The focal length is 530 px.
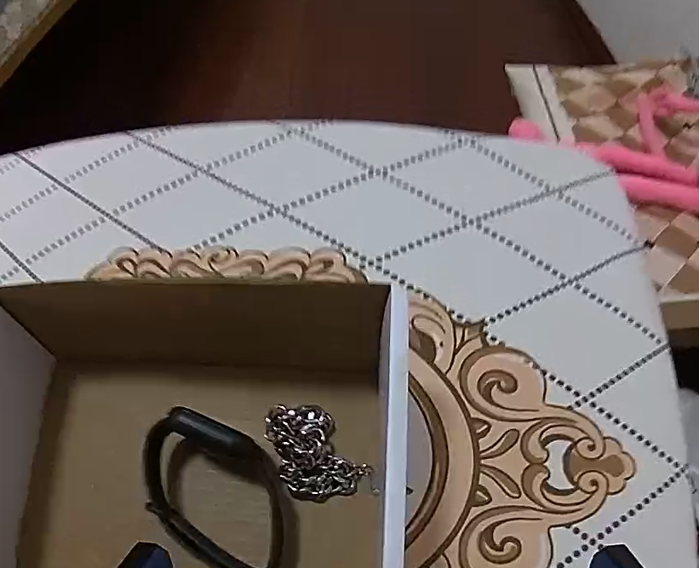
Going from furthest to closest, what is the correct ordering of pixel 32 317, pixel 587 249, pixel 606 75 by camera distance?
pixel 606 75 > pixel 587 249 > pixel 32 317

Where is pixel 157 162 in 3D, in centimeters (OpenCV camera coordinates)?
(-12.5, -8.5, 32.5)

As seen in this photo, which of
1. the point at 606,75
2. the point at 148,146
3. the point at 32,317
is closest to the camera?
the point at 32,317

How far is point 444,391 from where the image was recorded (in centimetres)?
23.4

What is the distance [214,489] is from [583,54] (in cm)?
143.3

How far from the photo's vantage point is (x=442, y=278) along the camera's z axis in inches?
10.57

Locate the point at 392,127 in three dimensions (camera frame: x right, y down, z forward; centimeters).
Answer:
(2.7, -10.4, 33.6)

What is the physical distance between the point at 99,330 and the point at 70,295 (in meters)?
0.026

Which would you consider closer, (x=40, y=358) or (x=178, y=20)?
(x=40, y=358)

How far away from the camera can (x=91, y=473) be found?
0.211 meters

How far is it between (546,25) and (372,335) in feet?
4.828

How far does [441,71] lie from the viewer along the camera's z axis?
3.743ft

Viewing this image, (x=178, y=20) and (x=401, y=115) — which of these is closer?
(x=401, y=115)

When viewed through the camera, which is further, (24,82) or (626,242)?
(24,82)

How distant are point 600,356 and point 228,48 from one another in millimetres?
1240

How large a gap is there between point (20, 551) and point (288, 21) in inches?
54.16

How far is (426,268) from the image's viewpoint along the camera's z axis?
0.272 meters

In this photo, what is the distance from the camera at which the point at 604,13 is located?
1123 millimetres

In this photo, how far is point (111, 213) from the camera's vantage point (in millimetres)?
302

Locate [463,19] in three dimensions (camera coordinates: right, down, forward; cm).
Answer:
(29.4, -75.0, 130.4)

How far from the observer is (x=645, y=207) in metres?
0.610

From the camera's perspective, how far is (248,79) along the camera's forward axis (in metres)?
1.127

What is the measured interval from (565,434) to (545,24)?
4.788 ft
